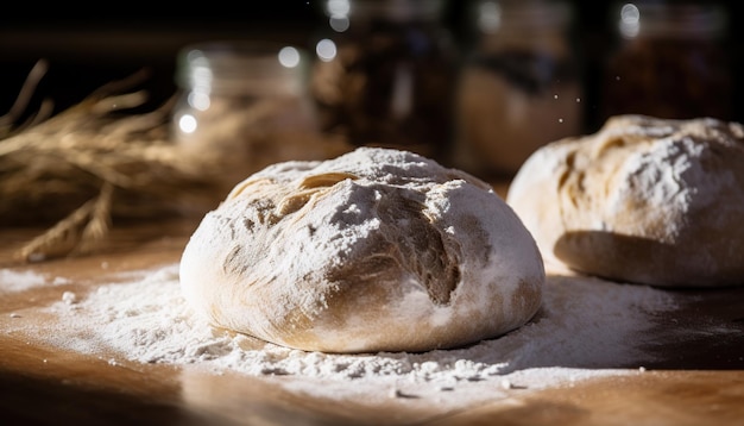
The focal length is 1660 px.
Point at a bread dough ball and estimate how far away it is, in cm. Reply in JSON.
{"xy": [363, 255], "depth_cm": 88.1}
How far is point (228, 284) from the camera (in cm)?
90.8
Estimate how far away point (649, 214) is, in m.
1.05
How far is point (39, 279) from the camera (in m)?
1.08
